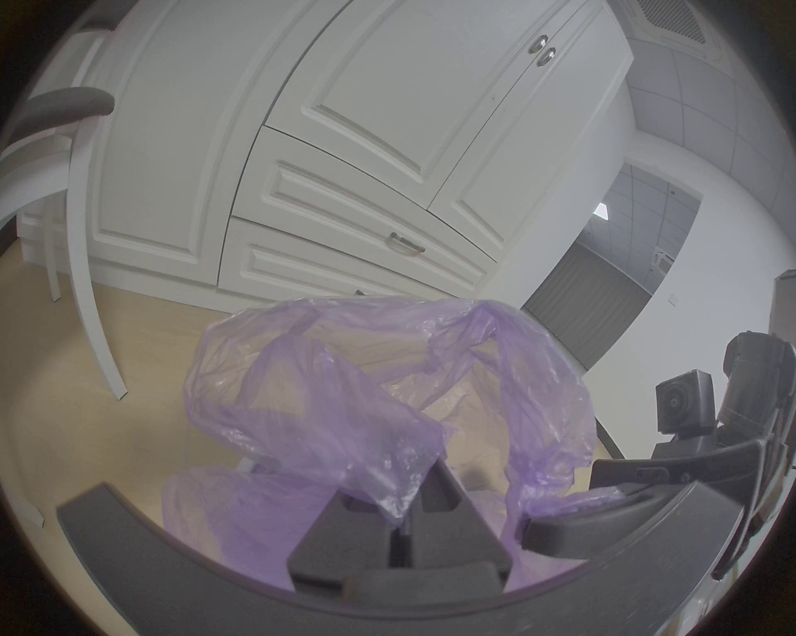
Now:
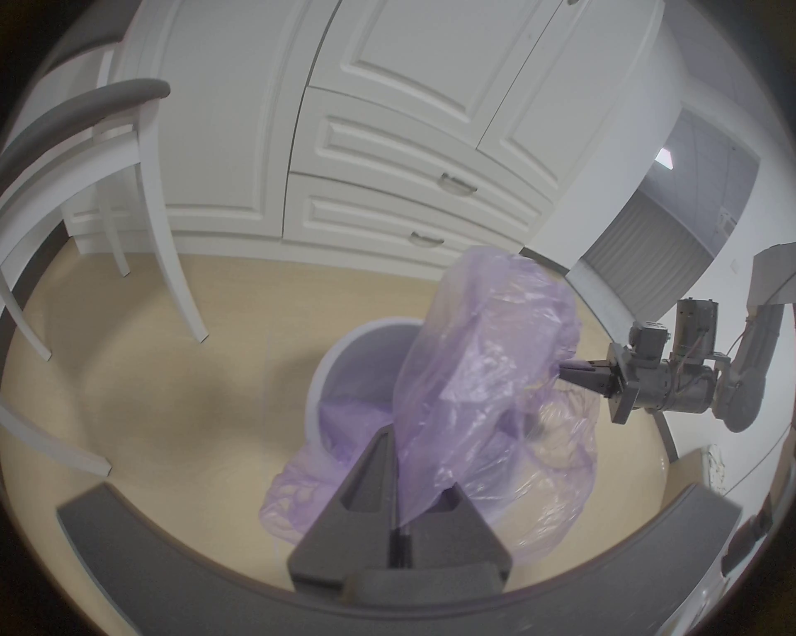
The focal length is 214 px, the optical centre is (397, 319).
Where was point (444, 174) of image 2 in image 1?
[393, 234]
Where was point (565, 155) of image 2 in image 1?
[512, 218]
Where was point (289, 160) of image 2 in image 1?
[232, 203]
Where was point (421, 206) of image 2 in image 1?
[367, 264]
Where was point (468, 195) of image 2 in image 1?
[415, 255]
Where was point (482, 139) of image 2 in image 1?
[434, 201]
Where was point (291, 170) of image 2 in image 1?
[233, 215]
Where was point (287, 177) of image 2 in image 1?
[228, 221]
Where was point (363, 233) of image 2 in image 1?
[305, 289]
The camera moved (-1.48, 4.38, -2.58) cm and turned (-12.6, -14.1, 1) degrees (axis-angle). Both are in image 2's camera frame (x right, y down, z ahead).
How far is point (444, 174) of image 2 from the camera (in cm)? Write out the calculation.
Match in image 1: (393, 234)
Lens distortion: too large to triangulate
Estimated depth ≈ 45.6 cm
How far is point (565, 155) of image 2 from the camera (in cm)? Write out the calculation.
Match in image 1: (512, 218)
Lens distortion: too large to triangulate
Estimated depth ≈ 44.0 cm
